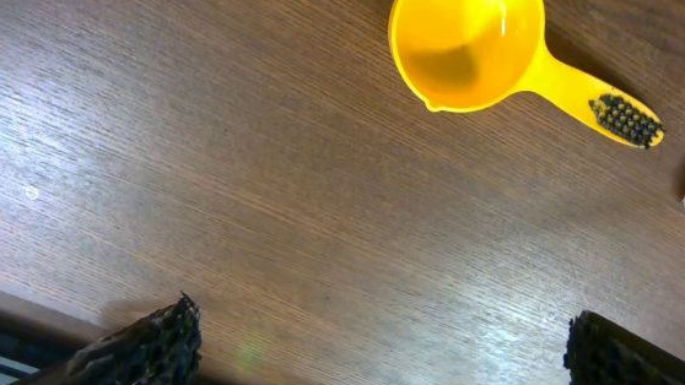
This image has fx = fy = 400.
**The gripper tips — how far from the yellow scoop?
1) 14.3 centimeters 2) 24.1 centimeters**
1

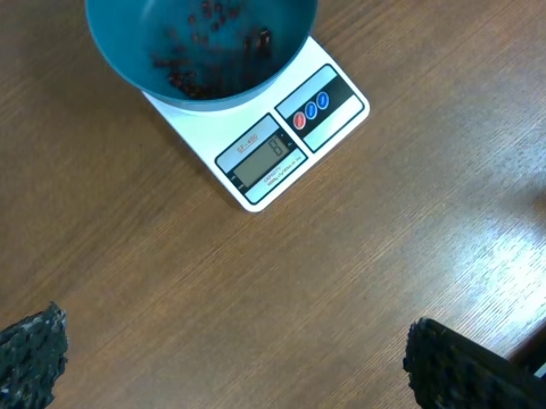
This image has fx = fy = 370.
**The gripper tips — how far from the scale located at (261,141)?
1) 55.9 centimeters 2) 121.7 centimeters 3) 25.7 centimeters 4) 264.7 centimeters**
3

